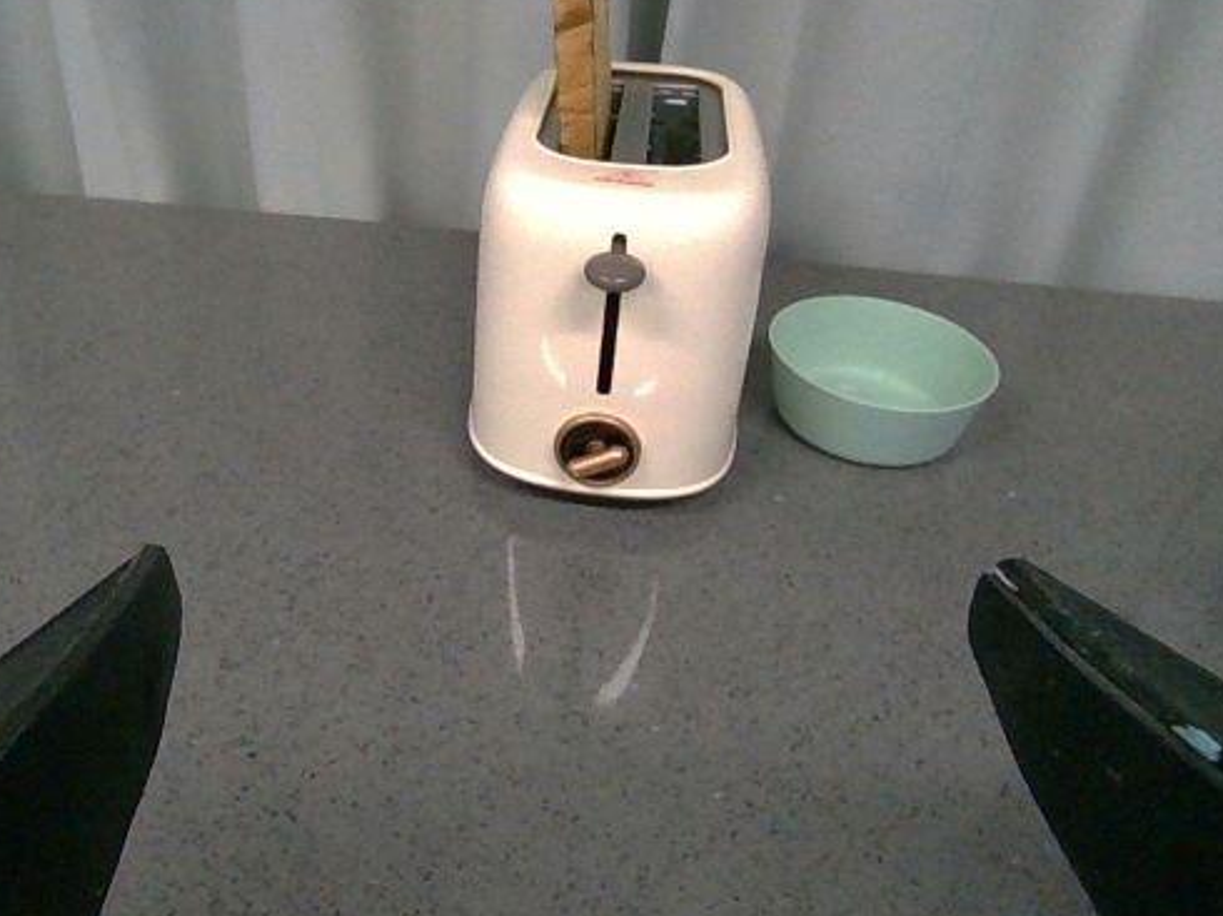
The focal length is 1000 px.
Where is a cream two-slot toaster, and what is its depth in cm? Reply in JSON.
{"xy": [620, 263], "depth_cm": 39.0}
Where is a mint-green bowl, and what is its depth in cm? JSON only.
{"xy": [882, 383], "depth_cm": 58.3}
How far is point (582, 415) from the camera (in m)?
0.444
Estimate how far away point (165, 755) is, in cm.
36.2
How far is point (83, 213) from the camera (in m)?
0.798
